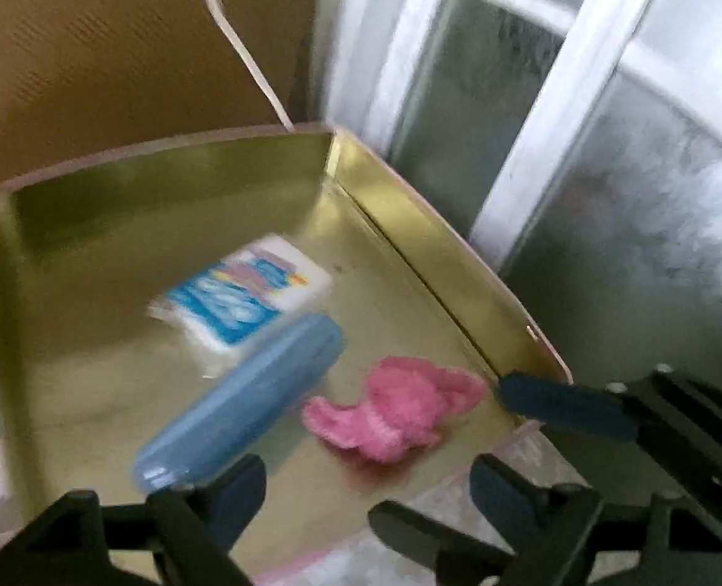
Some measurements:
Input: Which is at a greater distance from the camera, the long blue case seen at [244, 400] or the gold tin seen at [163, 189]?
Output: the gold tin
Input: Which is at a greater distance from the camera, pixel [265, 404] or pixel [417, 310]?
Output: pixel [417, 310]
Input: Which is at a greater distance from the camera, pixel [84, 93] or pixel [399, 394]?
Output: pixel [84, 93]
